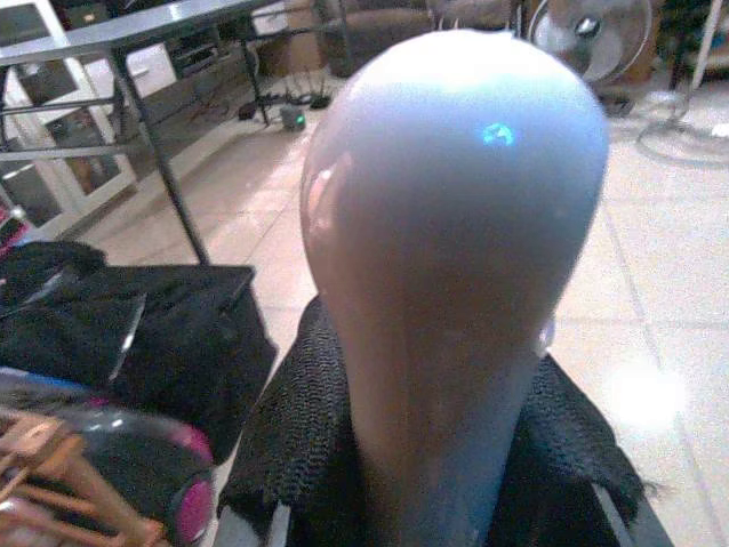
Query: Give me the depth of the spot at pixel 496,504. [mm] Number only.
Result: 65
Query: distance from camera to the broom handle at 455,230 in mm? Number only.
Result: 49
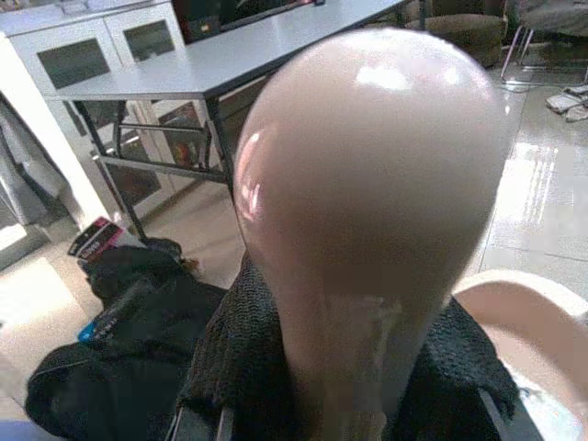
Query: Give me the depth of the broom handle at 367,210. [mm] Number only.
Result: 57
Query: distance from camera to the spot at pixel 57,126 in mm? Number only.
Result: 1229
